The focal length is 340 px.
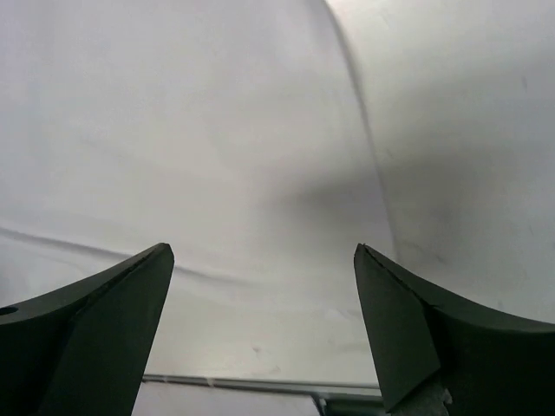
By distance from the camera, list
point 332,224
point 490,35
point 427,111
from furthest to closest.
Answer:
point 332,224 > point 427,111 > point 490,35

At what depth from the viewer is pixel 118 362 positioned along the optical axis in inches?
3.91

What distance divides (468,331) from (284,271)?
0.705 ft

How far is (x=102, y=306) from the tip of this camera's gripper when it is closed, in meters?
0.07

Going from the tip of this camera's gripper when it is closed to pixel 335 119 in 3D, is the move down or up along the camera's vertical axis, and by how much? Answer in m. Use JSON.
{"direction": "up", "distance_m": 0.074}

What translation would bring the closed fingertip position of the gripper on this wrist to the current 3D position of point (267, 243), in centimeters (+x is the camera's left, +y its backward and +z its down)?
(0.2, -11.6, 0.7)

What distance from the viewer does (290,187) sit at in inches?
9.30

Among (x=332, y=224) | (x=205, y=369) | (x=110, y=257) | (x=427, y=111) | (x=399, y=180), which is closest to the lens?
(x=427, y=111)

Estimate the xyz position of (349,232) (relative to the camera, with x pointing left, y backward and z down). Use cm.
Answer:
(-5.1, -24.0, 1.4)

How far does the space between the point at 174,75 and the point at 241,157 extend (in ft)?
0.22

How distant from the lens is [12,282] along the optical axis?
0.40 m

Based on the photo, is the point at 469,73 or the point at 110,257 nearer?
the point at 469,73

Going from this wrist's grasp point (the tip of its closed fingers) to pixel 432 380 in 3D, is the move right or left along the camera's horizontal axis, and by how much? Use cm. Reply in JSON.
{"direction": "right", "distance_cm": 4.2}

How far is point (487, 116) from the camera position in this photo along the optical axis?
182 millimetres

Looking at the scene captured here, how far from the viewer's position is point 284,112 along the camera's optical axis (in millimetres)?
212

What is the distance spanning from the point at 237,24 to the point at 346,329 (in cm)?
24.0

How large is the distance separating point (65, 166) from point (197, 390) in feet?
0.92

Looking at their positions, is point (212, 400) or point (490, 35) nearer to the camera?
point (490, 35)

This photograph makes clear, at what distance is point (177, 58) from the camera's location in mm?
215

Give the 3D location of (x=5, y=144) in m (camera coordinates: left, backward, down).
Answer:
(0.239, -0.295, -0.061)

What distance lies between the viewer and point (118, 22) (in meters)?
0.21

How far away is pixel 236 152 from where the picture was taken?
0.24m

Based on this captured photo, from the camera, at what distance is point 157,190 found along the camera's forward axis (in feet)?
0.89

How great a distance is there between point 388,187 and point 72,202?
272mm

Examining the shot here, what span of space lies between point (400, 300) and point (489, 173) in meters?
0.14

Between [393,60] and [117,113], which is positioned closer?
[393,60]

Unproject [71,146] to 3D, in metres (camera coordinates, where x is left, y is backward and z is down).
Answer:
(0.168, -0.274, -0.055)
